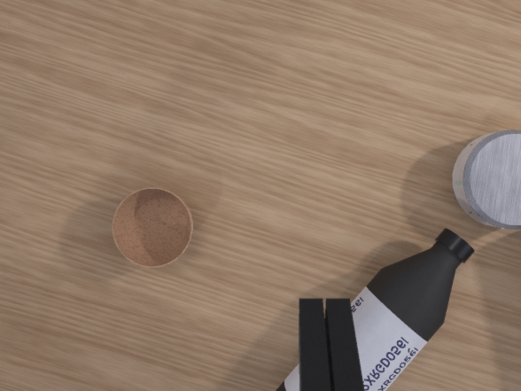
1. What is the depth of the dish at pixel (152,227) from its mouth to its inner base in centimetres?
2.6 centimetres
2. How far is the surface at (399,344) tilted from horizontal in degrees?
11°
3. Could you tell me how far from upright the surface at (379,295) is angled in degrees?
36°
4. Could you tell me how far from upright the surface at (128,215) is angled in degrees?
27°
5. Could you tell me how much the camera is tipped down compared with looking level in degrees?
87°
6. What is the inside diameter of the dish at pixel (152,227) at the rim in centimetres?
6.6 centimetres
